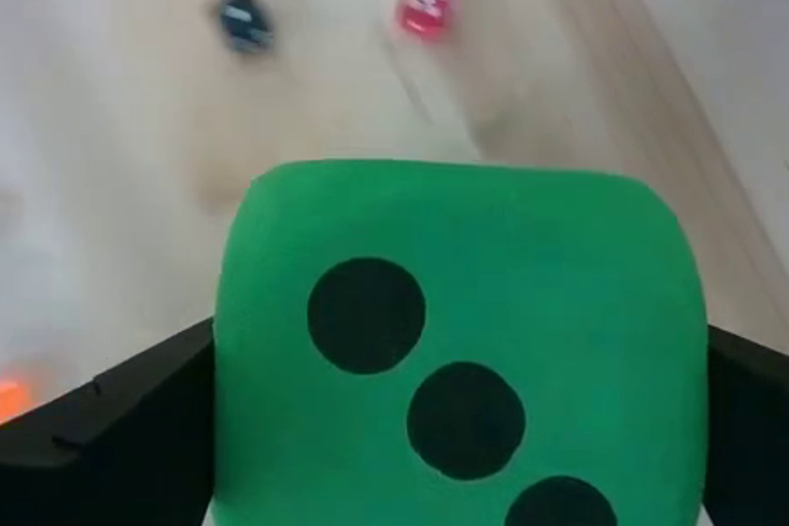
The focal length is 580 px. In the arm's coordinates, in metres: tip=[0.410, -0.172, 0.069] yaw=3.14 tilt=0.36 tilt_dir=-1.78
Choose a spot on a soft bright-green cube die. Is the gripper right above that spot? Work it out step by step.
Soft bright-green cube die: pixel (459, 384)
Spot straight below the gripper: (451, 329)
Gap right in the picture ≈ -0.004 m
Gap up in the picture ≈ -0.003 m
Picture right, in the arm's axes = (cos(yaw), sin(yaw)) = (cos(3.14), sin(3.14)) = (-1.000, 0.002)
Picture up, in the arm's axes = (-sin(yaw), cos(yaw)) = (-0.002, -1.000)
Move = gap right × picture right + gap up × picture up = -0.004 × (-1.000, 0.002) + (-0.003) × (-0.002, -1.000) = (0.004, 0.003) m
Target = tip + move = (0.410, -0.172) + (0.004, 0.003) = (0.414, -0.169) m
Length of the move = √(0.004² + 0.003²) = 0.005 m
Lined up (within 0.02 m)? 0.005 < 0.02, so yes
